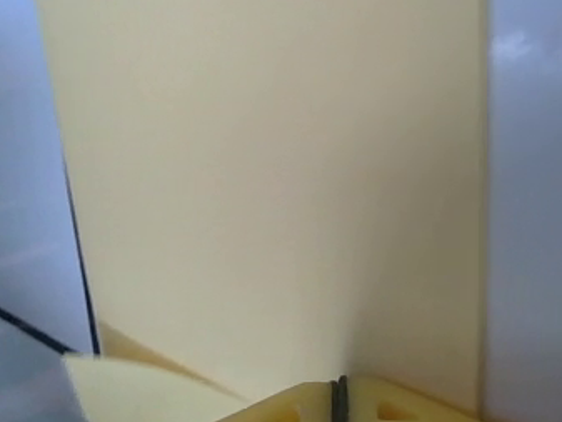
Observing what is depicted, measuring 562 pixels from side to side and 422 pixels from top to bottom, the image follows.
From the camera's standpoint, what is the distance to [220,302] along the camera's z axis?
0.381 feet

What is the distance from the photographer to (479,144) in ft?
0.234

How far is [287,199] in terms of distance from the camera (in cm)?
9.7

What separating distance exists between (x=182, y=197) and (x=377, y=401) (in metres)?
0.053

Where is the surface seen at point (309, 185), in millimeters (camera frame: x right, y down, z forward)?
(4, -4, 93)

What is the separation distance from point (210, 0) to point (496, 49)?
4.9cm

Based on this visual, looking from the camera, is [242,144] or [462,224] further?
[242,144]

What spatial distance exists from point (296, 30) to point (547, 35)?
0.117ft

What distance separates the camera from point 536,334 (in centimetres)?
7.2

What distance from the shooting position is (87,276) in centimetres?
15.5

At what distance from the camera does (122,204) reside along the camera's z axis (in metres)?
0.134

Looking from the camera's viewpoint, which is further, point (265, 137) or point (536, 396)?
point (265, 137)

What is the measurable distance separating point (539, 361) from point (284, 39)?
0.052m

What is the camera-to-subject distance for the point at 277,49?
0.091 m

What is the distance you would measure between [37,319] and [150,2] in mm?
107

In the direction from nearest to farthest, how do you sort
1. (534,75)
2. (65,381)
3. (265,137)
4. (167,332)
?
1. (534,75)
2. (265,137)
3. (167,332)
4. (65,381)

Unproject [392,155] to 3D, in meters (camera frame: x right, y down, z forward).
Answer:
(0.014, -0.007, 0.081)

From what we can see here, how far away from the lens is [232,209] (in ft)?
0.354

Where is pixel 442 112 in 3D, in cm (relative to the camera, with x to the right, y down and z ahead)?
(1.9, -1.1, 7.4)

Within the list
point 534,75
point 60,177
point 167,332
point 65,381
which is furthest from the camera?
point 65,381

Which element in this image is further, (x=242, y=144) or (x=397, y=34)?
(x=242, y=144)

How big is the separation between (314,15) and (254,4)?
0.012 metres

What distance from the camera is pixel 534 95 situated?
0.214 ft
